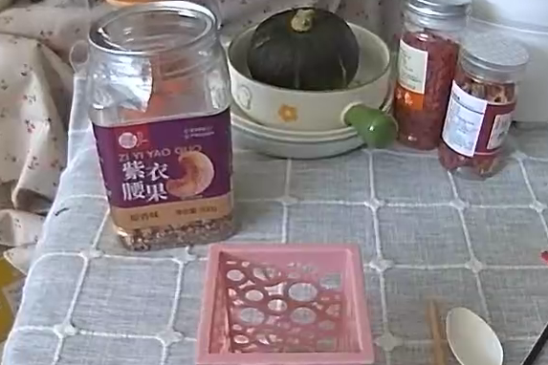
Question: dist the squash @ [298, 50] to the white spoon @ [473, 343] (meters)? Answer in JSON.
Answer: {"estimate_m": 0.282}

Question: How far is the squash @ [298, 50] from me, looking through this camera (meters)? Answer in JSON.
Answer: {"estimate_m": 0.488}

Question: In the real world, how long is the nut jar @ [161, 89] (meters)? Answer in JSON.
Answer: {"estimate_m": 0.180}

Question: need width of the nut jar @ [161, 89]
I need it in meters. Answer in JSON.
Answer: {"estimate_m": 0.091}

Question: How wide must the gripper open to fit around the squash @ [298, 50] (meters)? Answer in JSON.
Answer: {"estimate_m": 0.099}

